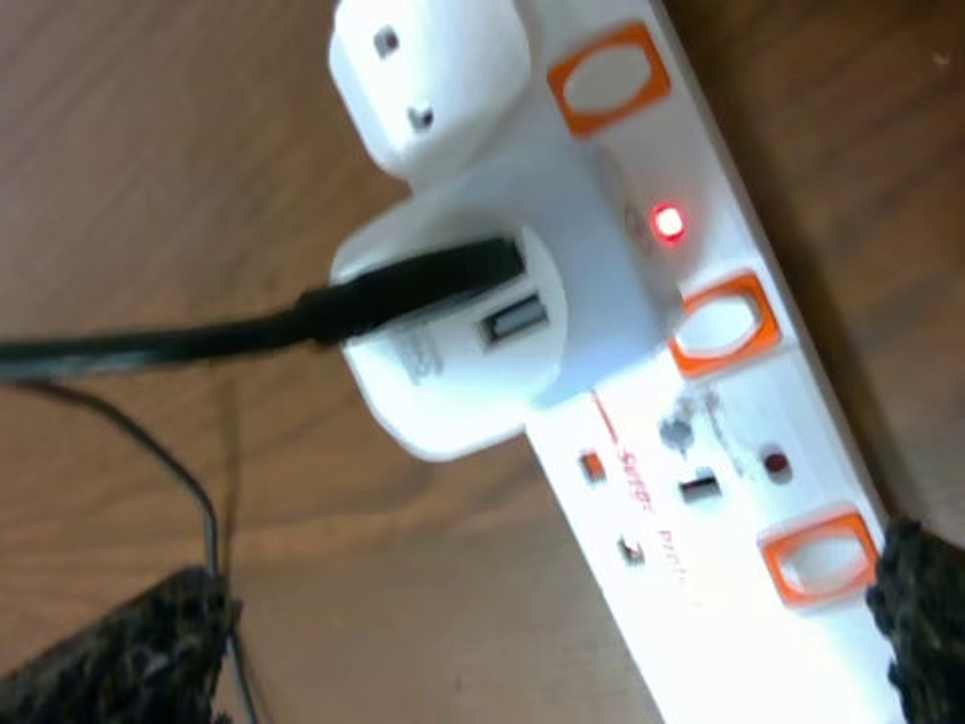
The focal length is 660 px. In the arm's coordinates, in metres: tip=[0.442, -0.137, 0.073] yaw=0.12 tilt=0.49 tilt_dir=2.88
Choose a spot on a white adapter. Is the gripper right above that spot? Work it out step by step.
White adapter: at (479, 363)
Spot straight below the gripper: (639, 459)
Error right in the image ~ -0.021 m
Error up in the image ~ 0.028 m
Image right, in the arm's axes = (cos(yaw), sin(yaw)) = (cos(0.12), sin(0.12)) = (0.993, 0.120)
Image up, in the arm's axes = (-sin(yaw), cos(yaw)) = (-0.120, 0.993)
Move = error right * image right + error up * image up = -0.021 * (0.993, 0.120) + 0.028 * (-0.120, 0.993) = (-0.024, 0.025) m
New position = tip + move = (0.442, -0.137) + (-0.024, 0.025) = (0.418, -0.112) m
Distance to move = sqrt((-0.024)**2 + 0.025**2) = 0.035 m
Lined up (within 0.02 m)? 0.035 >= 0.02, so no
